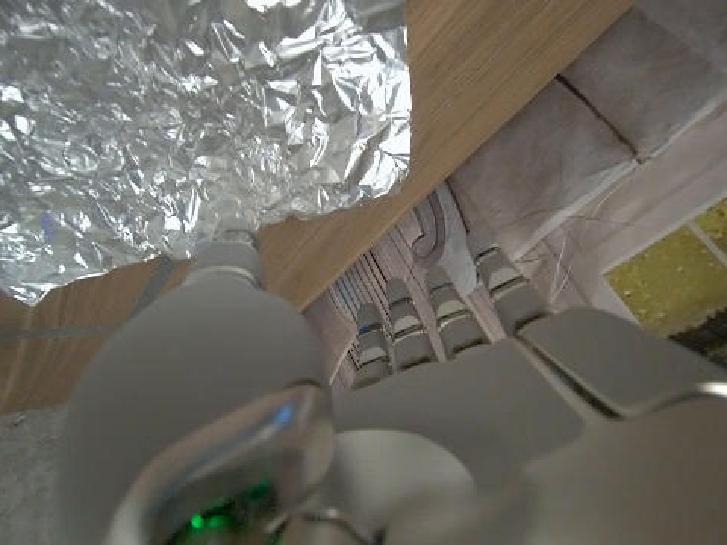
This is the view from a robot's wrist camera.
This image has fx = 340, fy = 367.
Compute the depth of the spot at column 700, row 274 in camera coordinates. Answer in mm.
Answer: 278 mm
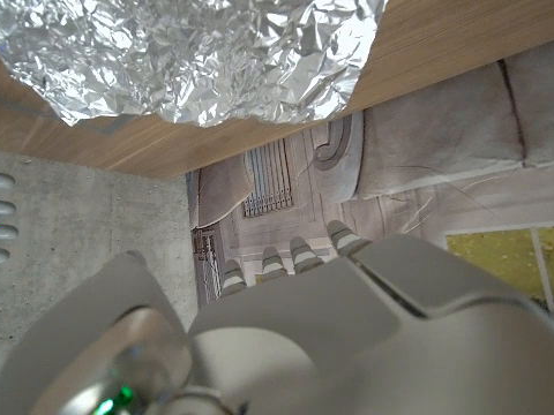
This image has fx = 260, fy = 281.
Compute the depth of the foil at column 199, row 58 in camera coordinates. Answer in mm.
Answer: 165 mm
